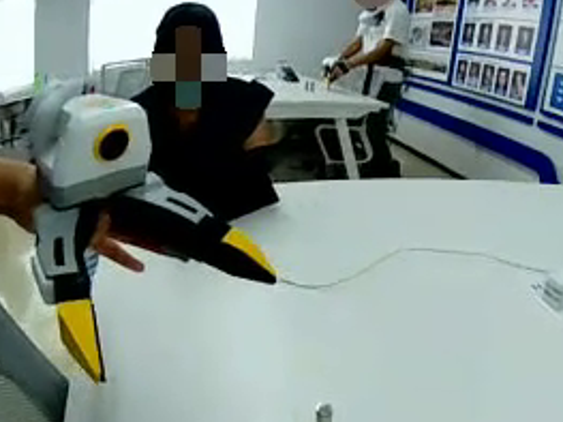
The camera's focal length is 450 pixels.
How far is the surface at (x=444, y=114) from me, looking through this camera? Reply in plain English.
The surface at (x=444, y=114) lies at roughly 3908 millimeters from the camera.
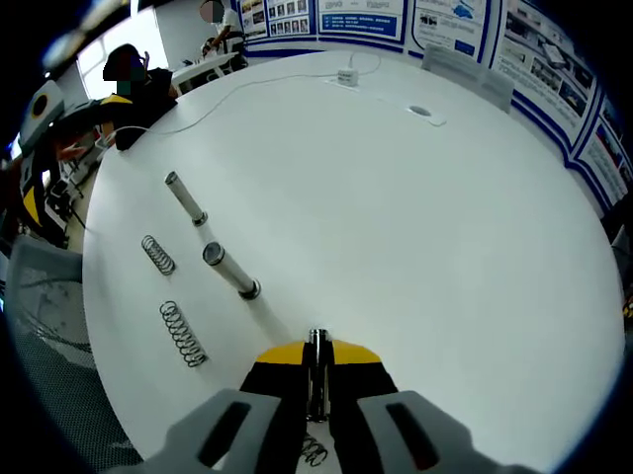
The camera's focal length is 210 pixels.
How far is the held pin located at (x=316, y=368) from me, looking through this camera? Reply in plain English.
The held pin located at (x=316, y=368) lies at roughly 102 millimeters from the camera.
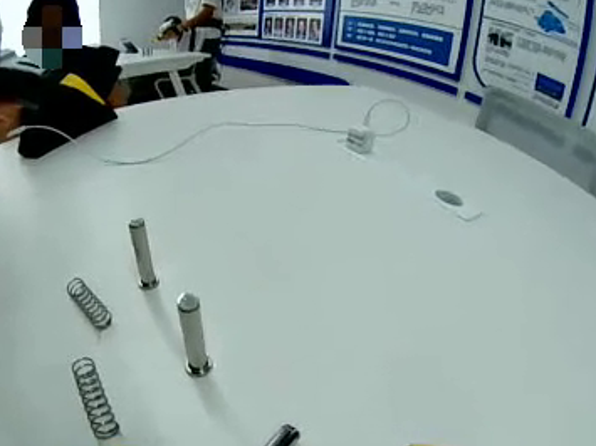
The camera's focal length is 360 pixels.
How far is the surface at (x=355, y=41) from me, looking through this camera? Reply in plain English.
The surface at (x=355, y=41) lies at roughly 2611 millimeters from the camera.
